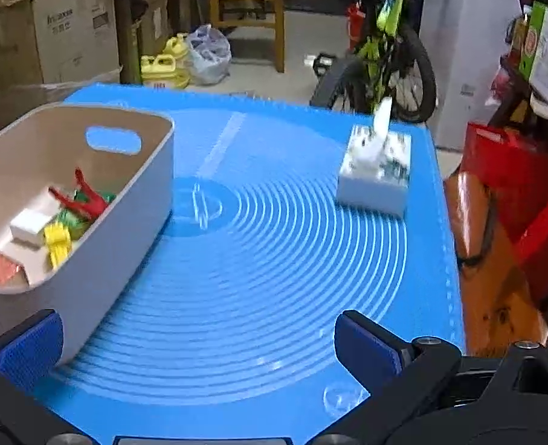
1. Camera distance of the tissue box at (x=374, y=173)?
55.3cm
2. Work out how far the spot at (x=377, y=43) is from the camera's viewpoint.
115.1cm
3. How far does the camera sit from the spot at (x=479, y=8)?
131.9cm
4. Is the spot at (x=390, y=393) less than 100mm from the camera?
yes
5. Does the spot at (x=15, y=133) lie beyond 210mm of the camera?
yes
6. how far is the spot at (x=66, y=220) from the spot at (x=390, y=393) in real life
49.0cm
